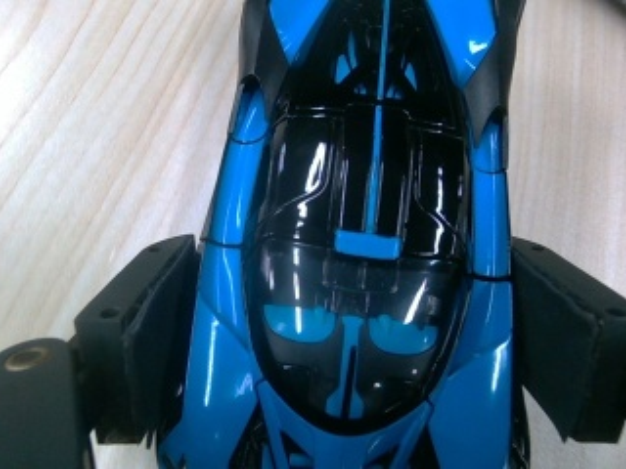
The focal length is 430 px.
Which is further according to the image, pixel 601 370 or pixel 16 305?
pixel 16 305

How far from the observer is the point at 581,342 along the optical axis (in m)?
0.06

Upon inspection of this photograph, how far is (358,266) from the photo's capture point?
70mm

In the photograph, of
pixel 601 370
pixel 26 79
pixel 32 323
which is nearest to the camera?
pixel 601 370

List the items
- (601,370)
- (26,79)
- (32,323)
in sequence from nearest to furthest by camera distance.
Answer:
(601,370)
(32,323)
(26,79)

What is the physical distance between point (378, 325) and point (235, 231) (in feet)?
0.10

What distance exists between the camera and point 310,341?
0.07 m

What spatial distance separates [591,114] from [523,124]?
22 millimetres

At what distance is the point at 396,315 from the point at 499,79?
0.05 metres

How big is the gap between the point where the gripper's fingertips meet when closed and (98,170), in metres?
0.07

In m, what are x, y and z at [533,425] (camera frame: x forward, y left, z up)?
(0.091, -0.047, -0.040)

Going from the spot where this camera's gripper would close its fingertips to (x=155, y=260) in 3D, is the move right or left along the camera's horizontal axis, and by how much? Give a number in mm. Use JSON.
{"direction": "left", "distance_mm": 35}

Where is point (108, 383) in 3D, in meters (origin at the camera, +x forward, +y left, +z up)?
(0.062, 0.031, -0.022)

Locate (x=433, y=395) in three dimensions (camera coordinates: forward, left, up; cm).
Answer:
(7.0, -2.0, -2.6)

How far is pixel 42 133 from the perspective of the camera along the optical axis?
0.390 ft

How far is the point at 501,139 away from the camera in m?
0.08

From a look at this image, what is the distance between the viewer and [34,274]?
10.6 cm

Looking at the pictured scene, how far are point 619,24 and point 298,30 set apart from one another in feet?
0.41

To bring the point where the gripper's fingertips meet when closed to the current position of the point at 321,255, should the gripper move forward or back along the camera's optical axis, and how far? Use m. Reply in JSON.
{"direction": "back", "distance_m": 0.043}

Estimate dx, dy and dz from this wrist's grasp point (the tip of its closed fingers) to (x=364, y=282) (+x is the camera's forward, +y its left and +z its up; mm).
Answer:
(-43, -3, 0)

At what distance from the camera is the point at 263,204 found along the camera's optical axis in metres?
0.08

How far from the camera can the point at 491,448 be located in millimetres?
68

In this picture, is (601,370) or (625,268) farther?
(625,268)

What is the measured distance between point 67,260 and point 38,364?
0.06m

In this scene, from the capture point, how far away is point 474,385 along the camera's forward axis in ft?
0.23

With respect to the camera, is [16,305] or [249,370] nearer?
[249,370]

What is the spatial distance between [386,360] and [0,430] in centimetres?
5.3
